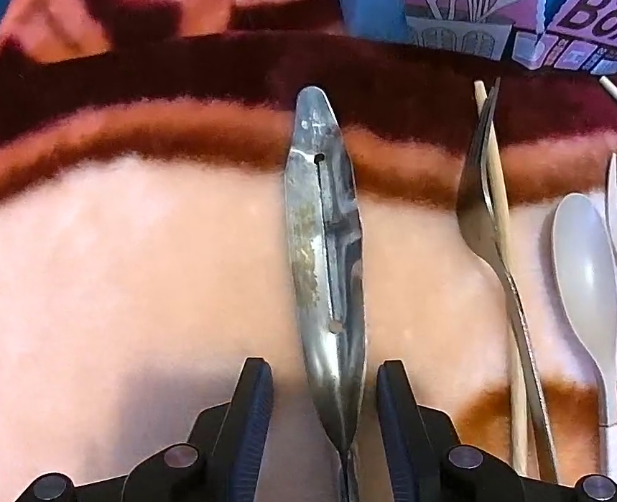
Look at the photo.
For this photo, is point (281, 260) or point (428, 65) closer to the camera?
point (281, 260)
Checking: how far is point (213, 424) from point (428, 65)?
15.1 centimetres
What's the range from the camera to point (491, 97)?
14.9 centimetres
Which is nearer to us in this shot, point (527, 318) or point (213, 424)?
point (213, 424)
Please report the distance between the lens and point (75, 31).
18.5 centimetres
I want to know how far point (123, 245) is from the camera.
13.5 centimetres
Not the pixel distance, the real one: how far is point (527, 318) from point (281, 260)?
8.2 centimetres
